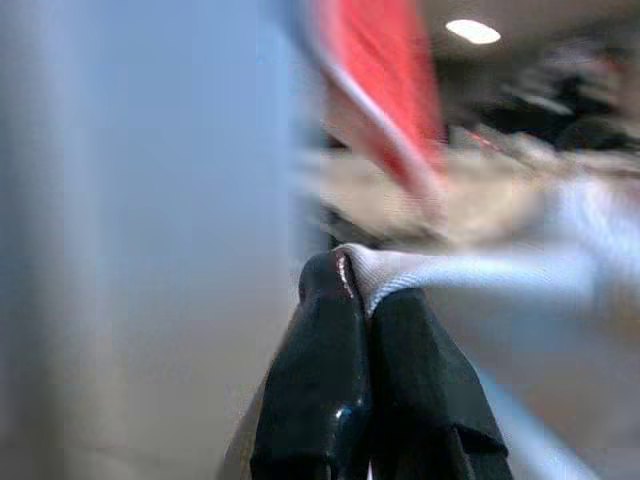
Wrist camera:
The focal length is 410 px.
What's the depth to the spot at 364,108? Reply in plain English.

Estimated at 333 mm.

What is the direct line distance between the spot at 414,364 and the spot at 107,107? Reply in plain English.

roughly 224 mm

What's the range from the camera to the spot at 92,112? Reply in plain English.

216 mm, roughly.

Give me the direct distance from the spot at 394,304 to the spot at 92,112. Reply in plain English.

About 214 mm.

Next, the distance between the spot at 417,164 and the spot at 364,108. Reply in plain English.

The distance is about 104 mm.

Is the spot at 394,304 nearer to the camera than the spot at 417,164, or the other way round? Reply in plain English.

Looks like the spot at 394,304.

